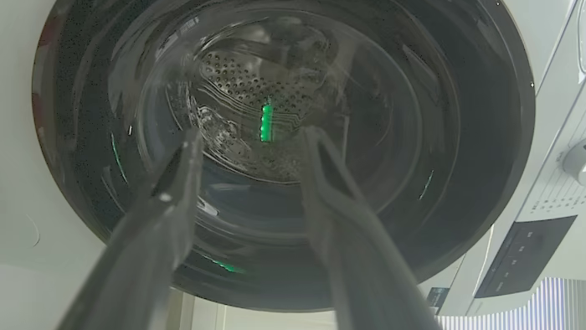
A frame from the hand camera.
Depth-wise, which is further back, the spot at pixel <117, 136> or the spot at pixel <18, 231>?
the spot at pixel <18, 231>
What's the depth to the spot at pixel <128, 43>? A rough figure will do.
0.36 m
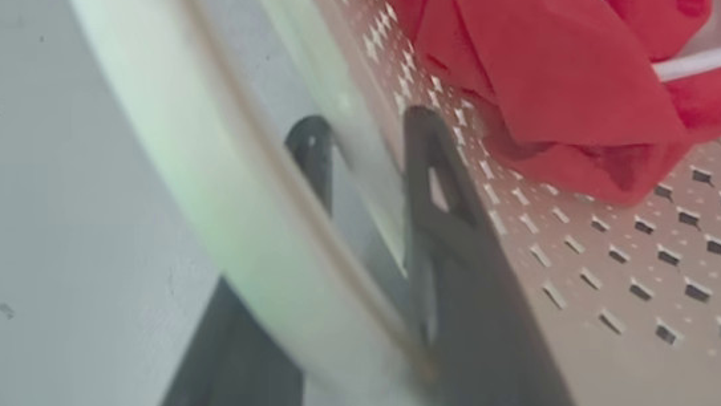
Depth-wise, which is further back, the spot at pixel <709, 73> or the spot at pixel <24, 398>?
the spot at pixel <24, 398>
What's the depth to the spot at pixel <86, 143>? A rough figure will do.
0.48 m
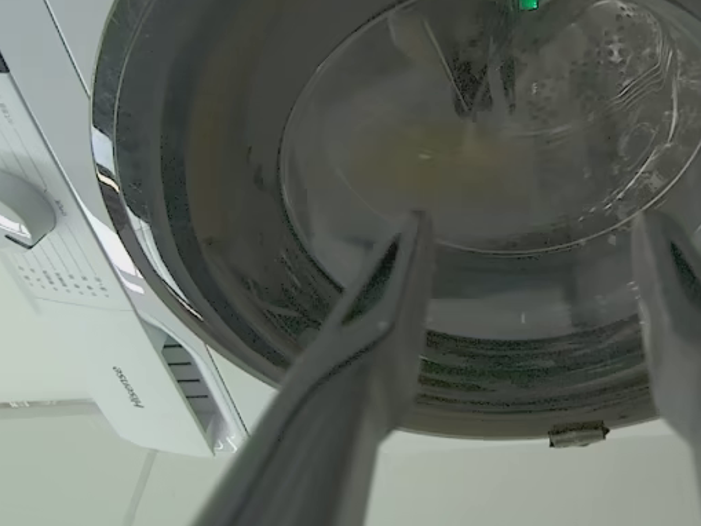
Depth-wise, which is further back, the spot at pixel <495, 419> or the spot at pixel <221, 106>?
the spot at pixel <495, 419>
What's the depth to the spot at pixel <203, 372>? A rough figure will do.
0.61 m
